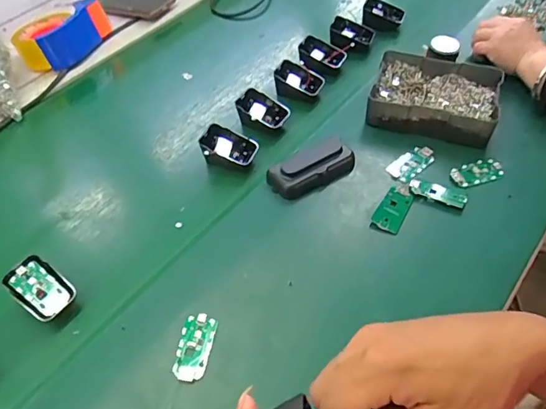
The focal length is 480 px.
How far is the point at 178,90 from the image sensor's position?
76.8cm

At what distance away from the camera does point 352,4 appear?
898 millimetres

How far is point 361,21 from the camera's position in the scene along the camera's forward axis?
79.5 cm

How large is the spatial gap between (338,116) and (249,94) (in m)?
0.128

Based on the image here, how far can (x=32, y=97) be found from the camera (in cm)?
75.7

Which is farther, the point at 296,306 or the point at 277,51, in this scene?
the point at 277,51

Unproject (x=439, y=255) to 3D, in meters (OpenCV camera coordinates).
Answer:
(0.179, 0.055, 0.518)

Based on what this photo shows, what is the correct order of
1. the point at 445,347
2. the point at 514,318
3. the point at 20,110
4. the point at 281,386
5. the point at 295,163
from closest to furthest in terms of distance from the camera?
1. the point at 445,347
2. the point at 514,318
3. the point at 281,386
4. the point at 295,163
5. the point at 20,110

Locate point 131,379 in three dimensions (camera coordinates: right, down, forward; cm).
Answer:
(-13.0, 16.0, 43.9)

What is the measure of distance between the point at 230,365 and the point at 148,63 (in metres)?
0.576

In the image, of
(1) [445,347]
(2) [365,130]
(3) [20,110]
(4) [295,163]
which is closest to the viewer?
(1) [445,347]

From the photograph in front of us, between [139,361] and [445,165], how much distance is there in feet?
1.370

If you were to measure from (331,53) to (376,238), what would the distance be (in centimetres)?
34.5

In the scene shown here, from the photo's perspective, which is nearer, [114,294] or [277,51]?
[114,294]

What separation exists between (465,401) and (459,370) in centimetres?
1.5

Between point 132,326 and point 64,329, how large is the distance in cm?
7.5

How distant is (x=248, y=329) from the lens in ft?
1.537

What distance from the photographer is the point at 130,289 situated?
1.705 ft

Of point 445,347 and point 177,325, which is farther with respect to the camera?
point 177,325

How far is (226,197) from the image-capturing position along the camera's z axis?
0.586 meters

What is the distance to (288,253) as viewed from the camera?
52.2 cm

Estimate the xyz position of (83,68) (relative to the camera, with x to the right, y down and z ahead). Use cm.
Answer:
(-32.9, -23.7, 83.3)

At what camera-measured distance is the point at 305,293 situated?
498 mm
